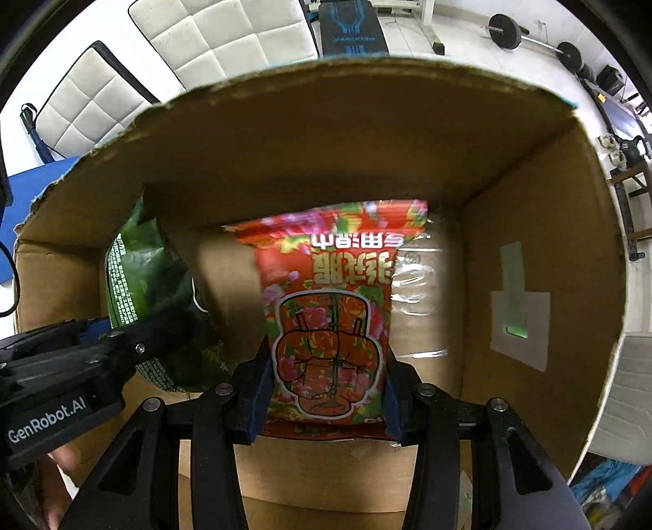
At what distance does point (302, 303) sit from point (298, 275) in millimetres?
10

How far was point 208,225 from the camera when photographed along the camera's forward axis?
0.154 metres

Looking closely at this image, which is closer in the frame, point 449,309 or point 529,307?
point 529,307

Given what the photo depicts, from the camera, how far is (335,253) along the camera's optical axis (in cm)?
8.8

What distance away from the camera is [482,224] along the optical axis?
0.384 ft

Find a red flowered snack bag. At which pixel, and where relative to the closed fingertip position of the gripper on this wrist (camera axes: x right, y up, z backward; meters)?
(330, 309), offset (0.001, 0.025, 0.039)

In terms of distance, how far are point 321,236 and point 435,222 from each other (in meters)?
0.092

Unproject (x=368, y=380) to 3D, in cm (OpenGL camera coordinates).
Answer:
(1.7, -4.1, -9.2)

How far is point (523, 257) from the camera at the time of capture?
8.3cm

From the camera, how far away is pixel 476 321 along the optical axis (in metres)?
0.127

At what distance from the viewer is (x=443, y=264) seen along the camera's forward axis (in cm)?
14.2

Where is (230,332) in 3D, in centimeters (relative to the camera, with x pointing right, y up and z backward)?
(-6.3, -3.7, -15.5)

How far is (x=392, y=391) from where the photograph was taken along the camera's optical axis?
0.259ft

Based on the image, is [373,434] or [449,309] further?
[449,309]

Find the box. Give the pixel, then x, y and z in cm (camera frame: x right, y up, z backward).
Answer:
(529, 228), at (8.4, 2.0, -7.7)

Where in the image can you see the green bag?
[138,281]

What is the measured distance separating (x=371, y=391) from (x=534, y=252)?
88 mm

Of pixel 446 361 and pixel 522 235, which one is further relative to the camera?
pixel 446 361

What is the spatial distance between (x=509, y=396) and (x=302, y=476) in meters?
0.154

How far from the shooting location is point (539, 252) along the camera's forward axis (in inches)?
2.82
